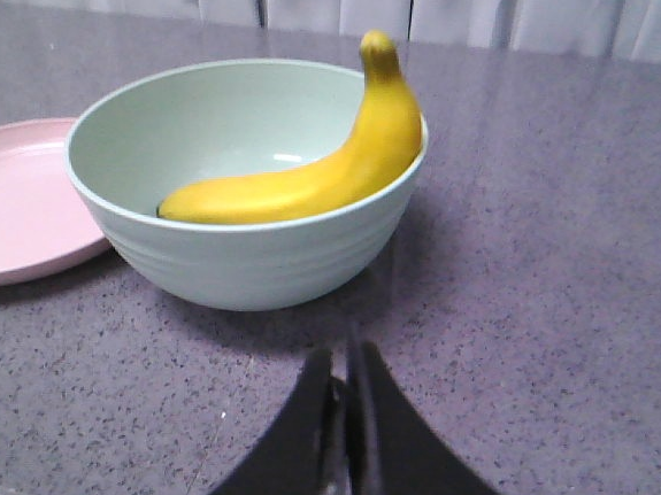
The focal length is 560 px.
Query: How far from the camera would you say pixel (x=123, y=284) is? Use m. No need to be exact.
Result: 0.36 meters, roughly.
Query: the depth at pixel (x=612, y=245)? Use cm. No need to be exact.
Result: Depth: 39 centimeters.
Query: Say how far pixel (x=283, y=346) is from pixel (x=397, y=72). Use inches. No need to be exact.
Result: It's about 6 inches.
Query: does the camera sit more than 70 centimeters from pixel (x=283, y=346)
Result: no
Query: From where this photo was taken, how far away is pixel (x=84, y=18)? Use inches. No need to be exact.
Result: Pixel (x=84, y=18) sits about 31 inches away.
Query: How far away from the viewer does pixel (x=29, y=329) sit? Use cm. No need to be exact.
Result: It's 33 centimeters away.
